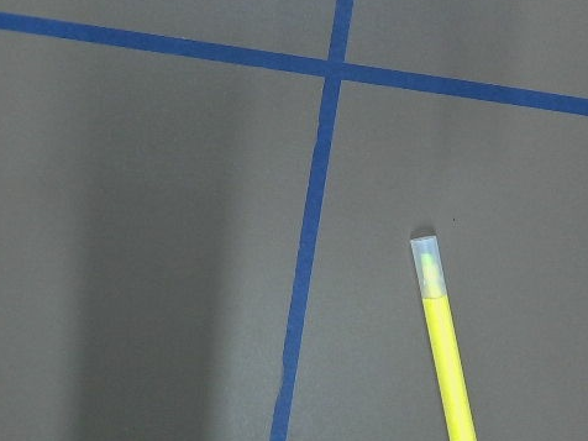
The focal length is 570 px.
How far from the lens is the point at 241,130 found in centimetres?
34.5

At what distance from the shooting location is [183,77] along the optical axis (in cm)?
34.2

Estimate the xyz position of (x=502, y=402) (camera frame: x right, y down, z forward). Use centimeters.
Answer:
(13.0, 11.3, 35.6)

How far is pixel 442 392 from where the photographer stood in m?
0.35

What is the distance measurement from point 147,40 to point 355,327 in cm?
21.5

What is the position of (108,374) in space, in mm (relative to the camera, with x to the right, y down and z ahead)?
(-115, 96, 358)

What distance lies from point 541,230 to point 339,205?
0.12 meters

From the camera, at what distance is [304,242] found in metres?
0.35

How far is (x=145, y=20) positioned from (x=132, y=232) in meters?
0.13

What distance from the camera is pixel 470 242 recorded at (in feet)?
1.14

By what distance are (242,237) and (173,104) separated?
0.09 metres

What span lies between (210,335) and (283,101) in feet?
0.49

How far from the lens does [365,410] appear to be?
0.36 metres

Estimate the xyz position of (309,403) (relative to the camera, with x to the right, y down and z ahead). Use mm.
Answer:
(10, 114, 358)

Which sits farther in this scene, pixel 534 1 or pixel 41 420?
pixel 41 420

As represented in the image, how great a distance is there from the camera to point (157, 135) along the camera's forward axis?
346 millimetres

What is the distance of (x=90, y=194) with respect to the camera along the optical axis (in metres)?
0.35

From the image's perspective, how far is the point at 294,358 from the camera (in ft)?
1.17

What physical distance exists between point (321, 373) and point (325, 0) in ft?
0.75
